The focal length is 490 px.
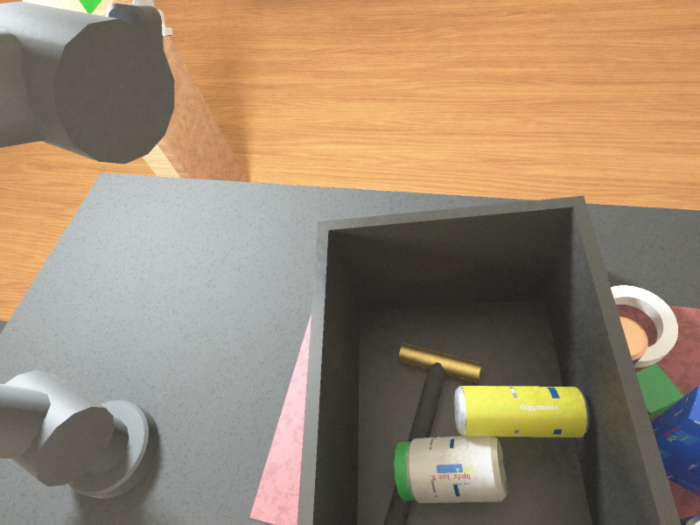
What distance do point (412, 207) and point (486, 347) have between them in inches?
11.00

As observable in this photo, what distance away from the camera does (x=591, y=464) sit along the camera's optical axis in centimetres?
54.4

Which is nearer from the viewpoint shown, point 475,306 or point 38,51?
point 38,51

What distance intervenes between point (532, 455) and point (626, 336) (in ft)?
0.63

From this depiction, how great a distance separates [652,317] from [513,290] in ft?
0.61

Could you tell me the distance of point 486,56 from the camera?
219.5 cm

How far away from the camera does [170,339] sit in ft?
2.64

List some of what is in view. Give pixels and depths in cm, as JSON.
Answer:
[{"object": "can", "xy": [521, 411], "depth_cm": 51.9}, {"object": "hammer", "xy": [428, 404], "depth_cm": 64.2}, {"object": "jar", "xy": [451, 470], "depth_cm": 52.6}]

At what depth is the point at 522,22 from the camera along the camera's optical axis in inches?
89.40

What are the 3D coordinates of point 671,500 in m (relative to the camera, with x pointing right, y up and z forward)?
(0.248, -0.183, 0.381)

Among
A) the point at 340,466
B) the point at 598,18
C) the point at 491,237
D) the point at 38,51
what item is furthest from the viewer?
the point at 598,18

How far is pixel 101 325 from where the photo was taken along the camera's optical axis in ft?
2.77

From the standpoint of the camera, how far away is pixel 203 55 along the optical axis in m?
2.62

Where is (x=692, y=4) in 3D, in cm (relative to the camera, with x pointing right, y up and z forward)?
(147.3, 110.8, 212.1)

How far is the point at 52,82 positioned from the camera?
307mm

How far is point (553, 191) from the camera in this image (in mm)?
1752

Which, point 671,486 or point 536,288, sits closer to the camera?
point 671,486

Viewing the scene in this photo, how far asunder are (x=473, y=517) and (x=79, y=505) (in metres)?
0.54
